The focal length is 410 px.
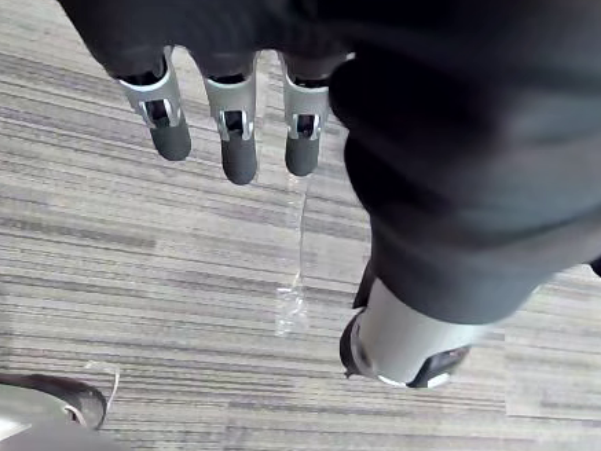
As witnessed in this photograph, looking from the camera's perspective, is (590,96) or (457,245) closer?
(590,96)

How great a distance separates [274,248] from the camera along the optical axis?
66.2 cm

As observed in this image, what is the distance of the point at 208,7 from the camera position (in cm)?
7.3

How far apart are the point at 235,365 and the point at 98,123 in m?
0.416

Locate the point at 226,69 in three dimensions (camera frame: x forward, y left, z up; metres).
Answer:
(0.129, 0.023, 0.049)

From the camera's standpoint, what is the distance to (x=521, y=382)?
2.596 ft

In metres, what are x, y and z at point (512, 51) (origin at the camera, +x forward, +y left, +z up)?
(0.049, -0.025, 0.020)

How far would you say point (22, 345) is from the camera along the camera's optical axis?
0.541 meters

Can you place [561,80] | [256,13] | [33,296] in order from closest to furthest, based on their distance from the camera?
[561,80]
[256,13]
[33,296]

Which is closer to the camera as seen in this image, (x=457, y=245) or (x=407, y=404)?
(x=457, y=245)

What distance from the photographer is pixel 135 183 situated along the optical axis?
60.6 centimetres

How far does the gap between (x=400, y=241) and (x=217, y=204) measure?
22.85 inches

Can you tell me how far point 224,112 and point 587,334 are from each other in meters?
0.973

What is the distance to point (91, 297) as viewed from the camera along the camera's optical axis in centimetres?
57.2

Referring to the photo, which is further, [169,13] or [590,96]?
[169,13]

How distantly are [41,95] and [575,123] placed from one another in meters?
0.687

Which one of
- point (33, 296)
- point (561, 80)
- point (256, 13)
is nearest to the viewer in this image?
point (561, 80)

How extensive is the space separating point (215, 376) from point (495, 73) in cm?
63.1

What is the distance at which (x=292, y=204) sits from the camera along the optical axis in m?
0.681

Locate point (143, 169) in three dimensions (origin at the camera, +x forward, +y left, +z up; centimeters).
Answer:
(61.1, 23.5, 8.3)

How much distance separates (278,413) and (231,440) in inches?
3.12

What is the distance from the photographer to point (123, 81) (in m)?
0.124

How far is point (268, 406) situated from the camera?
631 millimetres
